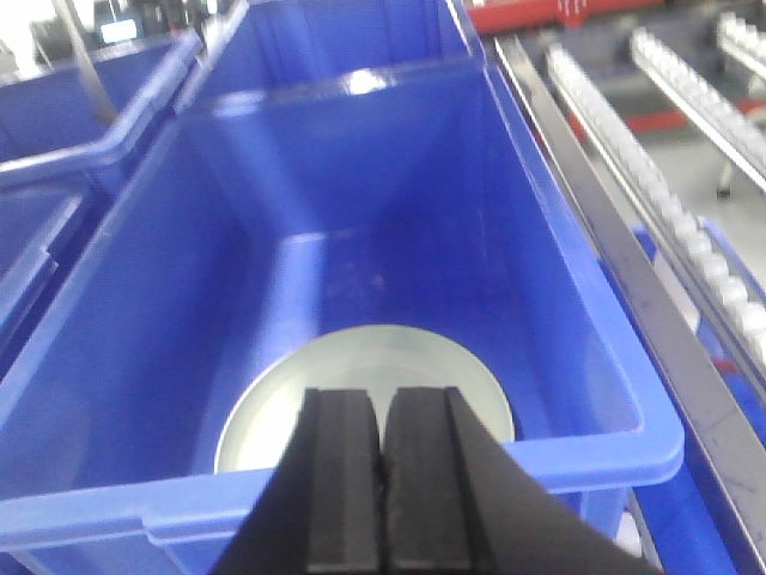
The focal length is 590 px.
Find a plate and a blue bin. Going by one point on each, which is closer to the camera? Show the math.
Plate: at (378, 359), depth ≈ 52.3 cm
Blue bin: at (278, 222), depth ≈ 69.6 cm
Comparison: 52.3 < 69.6
Closer to the camera: plate
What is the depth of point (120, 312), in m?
0.448
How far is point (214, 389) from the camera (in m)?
0.535
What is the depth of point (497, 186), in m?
0.571
